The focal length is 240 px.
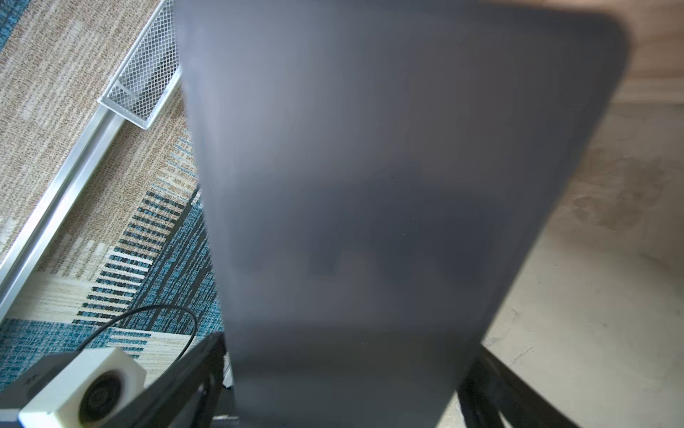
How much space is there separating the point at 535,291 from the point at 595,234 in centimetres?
7.8

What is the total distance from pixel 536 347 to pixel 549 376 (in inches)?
0.90

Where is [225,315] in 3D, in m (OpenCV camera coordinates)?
(-0.033, 0.028, 0.071)

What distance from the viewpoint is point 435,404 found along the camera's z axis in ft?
0.279

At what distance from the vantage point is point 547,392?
226 millimetres

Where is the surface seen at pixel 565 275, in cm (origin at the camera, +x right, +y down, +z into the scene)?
(23.6, 6.1, 24.8)

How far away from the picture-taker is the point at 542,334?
24.3cm

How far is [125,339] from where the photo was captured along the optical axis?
0.459 meters

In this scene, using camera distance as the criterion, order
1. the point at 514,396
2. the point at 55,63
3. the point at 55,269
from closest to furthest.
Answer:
the point at 514,396
the point at 55,63
the point at 55,269

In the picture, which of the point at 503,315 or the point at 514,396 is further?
the point at 503,315

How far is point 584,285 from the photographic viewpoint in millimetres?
236

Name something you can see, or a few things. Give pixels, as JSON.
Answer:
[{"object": "case", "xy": [370, 147]}]

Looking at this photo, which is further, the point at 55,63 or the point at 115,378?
the point at 55,63

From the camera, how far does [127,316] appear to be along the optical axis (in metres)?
0.450

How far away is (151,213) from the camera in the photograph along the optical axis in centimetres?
42.2

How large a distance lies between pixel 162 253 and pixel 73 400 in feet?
1.342

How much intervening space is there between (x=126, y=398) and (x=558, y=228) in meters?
0.388

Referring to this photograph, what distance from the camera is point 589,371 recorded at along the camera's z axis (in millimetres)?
214
